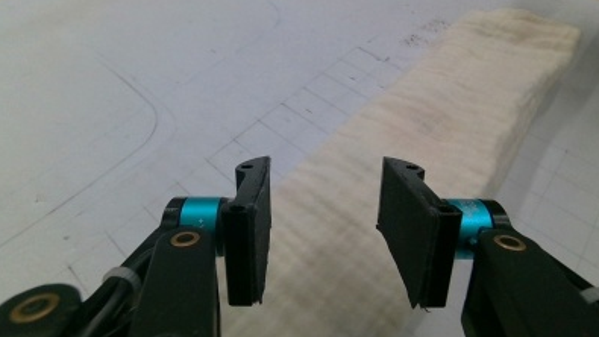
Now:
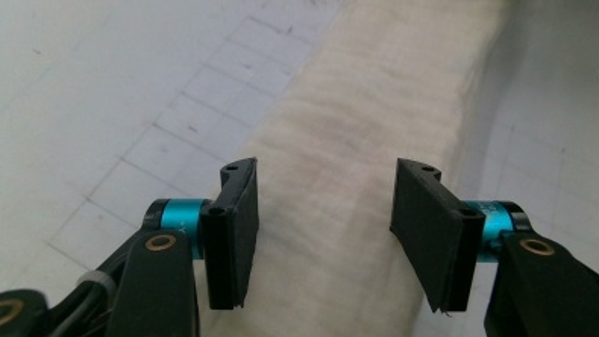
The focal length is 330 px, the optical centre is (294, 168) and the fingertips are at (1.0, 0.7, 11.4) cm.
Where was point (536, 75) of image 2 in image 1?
[598, 112]
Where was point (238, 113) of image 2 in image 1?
[341, 106]
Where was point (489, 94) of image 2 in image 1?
[550, 122]
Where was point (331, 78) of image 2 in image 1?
[416, 84]
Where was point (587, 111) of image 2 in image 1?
out of view
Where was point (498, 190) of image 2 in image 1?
[543, 196]
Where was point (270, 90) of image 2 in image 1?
[366, 94]
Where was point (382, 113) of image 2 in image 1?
[453, 109]
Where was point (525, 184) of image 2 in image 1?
[571, 195]
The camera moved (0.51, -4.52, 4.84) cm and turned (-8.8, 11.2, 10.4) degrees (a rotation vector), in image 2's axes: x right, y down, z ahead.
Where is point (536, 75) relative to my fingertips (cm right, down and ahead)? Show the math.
In image 1: (598, 112)
Lens distortion: small
With the camera's turn undone = (598, 112) rotated by (8.8, -11.2, -10.4) degrees = (489, 26)
Shift in y = 26 - 75 = -49 px
Pixels from centre = 26 - 168 = -142 px
Depth = (focal length × move down - pixels from centre × move ahead) / shift = (330 × (-4.52) - (-142) × 4.84) / (-49) = (-1491.6 - (-687.28)) / (-49) = -804.32 / (-49) = 16.4 cm
Right of the camera = (x - centre x) × depth / focal length = (536 - 294) × 16.4 / 330 = 12.0 cm
Down from the camera = (y - centre y) × depth / focal length = (75 - 168) × 16.4 / 330 = -4.6 cm
From the fingertips = (right, down, depth) - fingertips = (12.0, -4.6, 16.4) - (1.0, 0.7, 11.4) = (11.0, -5.3, 5.0) cm
Between the fingers? no
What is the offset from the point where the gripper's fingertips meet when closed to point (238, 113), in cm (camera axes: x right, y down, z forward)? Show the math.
In image 1: (341, 106)
Lens distortion: small
With the camera's turn undone = (341, 106) rotated by (8.8, -11.2, -10.4) degrees = (260, 50)
Shift in y = 50 - 113 = -63 px
Pixels from centre = 50 - 168 = -118 px
Depth = (focal length × move down - pixels from centre × move ahead) / shift = (330 × (-4.52) - (-118) × 4.84) / (-63) = (-1491.6 - (-571.12)) / (-63) = -920.48 / (-63) = 14.6 cm
Right of the camera = (x - centre x) × depth / focal length = (238 - 294) × 14.6 / 330 = -2.5 cm
Down from the camera = (y - centre y) × depth / focal length = (113 - 168) × 14.6 / 330 = -2.4 cm
From the fingertips = (right, down, depth) - fingertips = (-2.5, -2.4, 14.6) - (1.0, 0.7, 11.4) = (-3.5, -3.1, 3.2) cm
Between the fingers? no
